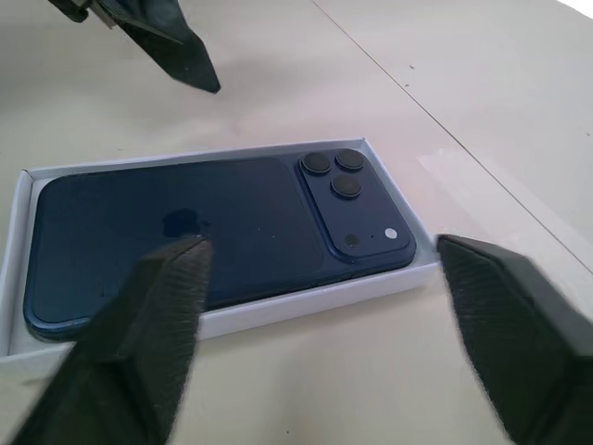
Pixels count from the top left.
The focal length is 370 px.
What's the depth of the point at column 370, row 281 in this frame? (in centimeters) Leave out the unit.
16.5
Quick one: depth of the point at column 413, row 91? (in centimeters) Leave out the unit.
31.1
How much farther into the scene does the point at column 283, row 178 lie than the point at column 46, row 261? (in centimeters) Leave out the unit.
5.4
